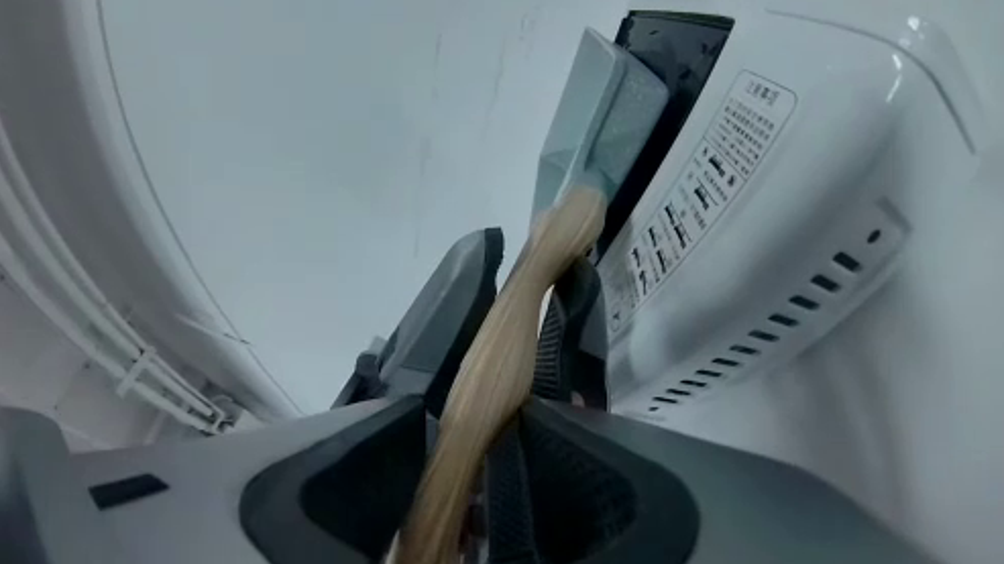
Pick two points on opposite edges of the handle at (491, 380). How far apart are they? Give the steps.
Physical size ≈ 2.2 cm
Edges: (462, 368), (526, 394)
Size in the image = √((526 - 462)² + (394 - 368)²) = 69 px
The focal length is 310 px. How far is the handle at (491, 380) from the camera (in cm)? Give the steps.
Depth = focal length × physical size / size in the image = 310 × 2.2 / 69 = 9.9 cm
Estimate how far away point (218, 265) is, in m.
1.00
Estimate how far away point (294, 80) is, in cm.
52.7
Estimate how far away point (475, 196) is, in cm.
64.1
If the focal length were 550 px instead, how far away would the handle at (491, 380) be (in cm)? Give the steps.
Depth = focal length × physical size / size in the image = 550 × 2.2 / 69 = 17.5 cm
